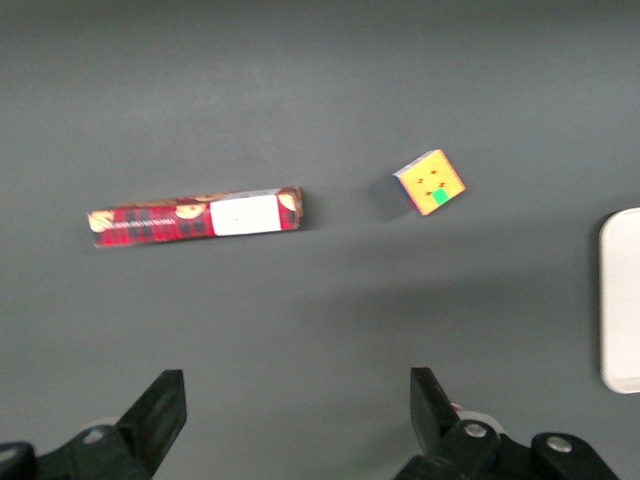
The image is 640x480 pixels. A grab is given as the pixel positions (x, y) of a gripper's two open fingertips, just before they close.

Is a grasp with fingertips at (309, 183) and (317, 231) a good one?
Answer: No

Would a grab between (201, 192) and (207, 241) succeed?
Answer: Yes

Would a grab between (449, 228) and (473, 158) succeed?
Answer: No

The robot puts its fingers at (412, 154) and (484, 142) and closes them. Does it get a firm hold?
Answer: No

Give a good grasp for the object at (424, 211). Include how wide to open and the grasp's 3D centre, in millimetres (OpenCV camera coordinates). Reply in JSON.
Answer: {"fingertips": [[398, 199], [451, 163]], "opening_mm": 76, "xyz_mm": [124, -77, 472]}

